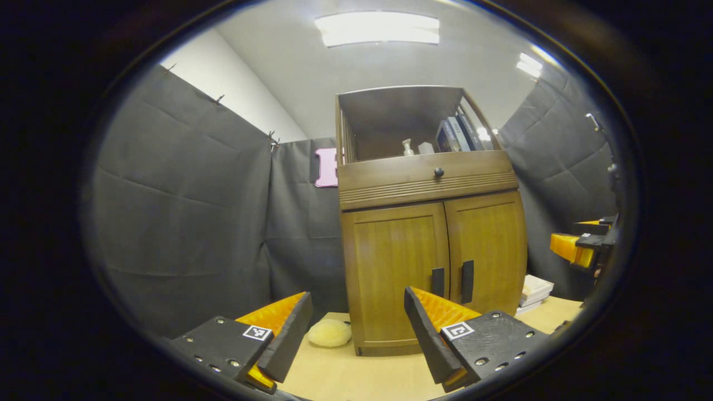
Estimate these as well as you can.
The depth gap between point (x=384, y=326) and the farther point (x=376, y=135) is 0.560 m.
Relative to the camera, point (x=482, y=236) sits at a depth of 0.437 m.
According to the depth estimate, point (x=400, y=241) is 0.472 m from the camera.
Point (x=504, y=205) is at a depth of 0.436 m.
